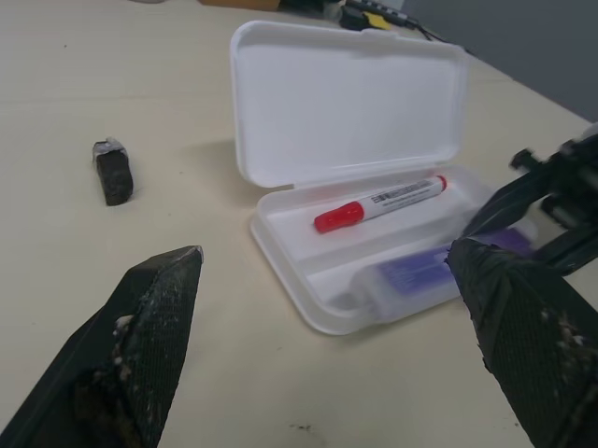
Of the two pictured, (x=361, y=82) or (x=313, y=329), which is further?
(x=361, y=82)

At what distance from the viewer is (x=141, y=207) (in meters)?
0.203

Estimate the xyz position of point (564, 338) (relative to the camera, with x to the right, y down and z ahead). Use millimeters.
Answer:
(44, 19, 60)

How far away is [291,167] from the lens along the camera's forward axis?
0.220 meters

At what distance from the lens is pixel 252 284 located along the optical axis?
0.185 metres

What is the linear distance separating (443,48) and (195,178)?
0.659 feet

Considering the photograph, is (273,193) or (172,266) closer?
(172,266)

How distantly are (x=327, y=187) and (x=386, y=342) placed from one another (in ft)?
0.330

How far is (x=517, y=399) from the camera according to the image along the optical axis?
73 mm

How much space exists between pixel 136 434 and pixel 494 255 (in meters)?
0.082

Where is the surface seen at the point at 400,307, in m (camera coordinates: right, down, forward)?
(0.051, 0.042, 0.187)

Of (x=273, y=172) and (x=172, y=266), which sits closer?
(x=172, y=266)

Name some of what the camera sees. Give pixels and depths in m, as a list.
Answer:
- red marker [378,203]: 0.244 m

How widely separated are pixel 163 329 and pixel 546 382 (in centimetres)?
7.2

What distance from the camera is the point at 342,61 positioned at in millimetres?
225

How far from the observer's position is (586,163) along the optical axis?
0.200 meters

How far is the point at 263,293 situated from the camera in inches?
7.17

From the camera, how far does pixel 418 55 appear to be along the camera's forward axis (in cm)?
25.8
